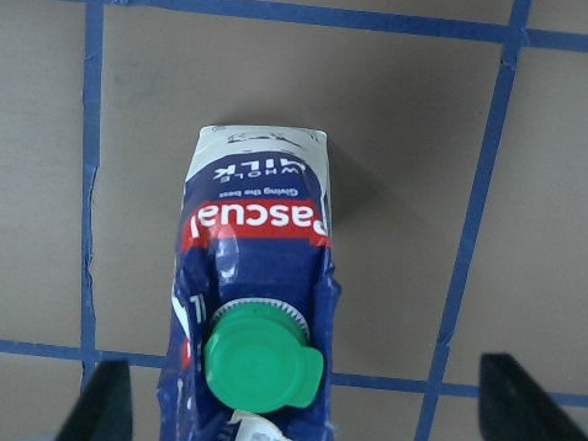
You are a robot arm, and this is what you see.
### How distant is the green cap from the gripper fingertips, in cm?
1.2 centimetres

